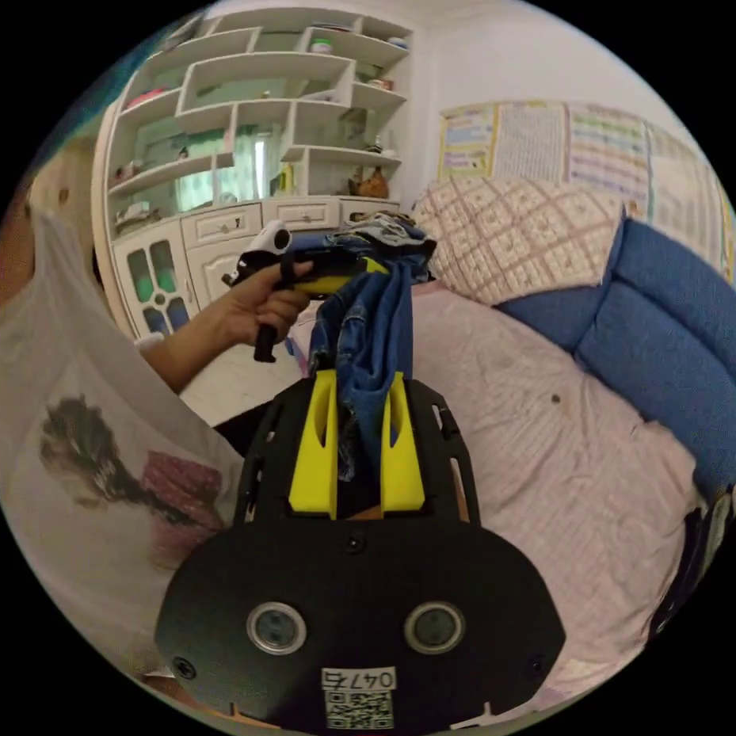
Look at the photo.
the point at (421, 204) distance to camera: 133.1 cm
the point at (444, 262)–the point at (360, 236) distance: 50.9 cm
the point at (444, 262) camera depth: 119.2 cm
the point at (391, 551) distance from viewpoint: 4.2 cm
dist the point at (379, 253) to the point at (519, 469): 113.2 cm
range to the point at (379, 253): 110.9 cm
